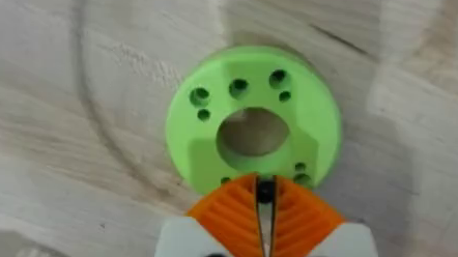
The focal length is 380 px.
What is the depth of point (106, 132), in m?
0.211
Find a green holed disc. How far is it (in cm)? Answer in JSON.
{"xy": [250, 77], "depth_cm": 17.3}
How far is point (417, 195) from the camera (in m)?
0.230
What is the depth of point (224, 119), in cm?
18.4
